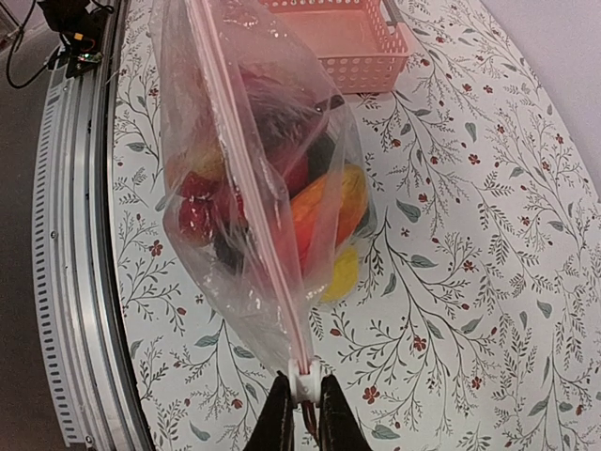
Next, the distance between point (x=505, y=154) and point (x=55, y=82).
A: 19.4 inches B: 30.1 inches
B: 30.1 inches
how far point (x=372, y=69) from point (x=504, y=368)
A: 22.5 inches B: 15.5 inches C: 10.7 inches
B: 15.5 inches
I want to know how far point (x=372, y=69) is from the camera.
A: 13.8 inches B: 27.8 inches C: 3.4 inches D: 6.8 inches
A: 13.8 inches
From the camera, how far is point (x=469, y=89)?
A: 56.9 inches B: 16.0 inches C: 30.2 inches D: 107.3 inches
B: 16.0 inches
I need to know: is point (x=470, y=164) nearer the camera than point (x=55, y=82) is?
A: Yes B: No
A: Yes
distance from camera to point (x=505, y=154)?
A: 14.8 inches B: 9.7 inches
A: 14.8 inches
